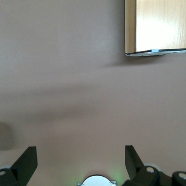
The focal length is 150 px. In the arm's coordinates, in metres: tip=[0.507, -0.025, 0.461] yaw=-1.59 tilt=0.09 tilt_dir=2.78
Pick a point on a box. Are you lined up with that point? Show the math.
Box: pixel (160, 27)
Going straight down, the gripper lands at: (93, 82)
Gap right in the image ≈ 0.196 m
Gap up in the image ≈ 0.173 m
Image right, in the arm's axes = (cos(yaw), sin(yaw)) = (cos(-1.59), sin(-1.59)) = (-0.019, -1.000)
Image up, in the arm's axes = (-sin(yaw), cos(yaw)) = (1.000, -0.019)
Move = gap right · image right + gap up · image up = 0.196 · (-0.019, -1.000) + 0.173 · (1.000, -0.019) = (0.169, -0.199) m
New position = tip + move = (0.507, -0.025) + (0.169, -0.199) = (0.676, -0.224) m
Distance to move = √(0.169² + (-0.199)²) = 0.261 m
Lined up (within 0.02 m)? 0.261 ≥ 0.02, so no
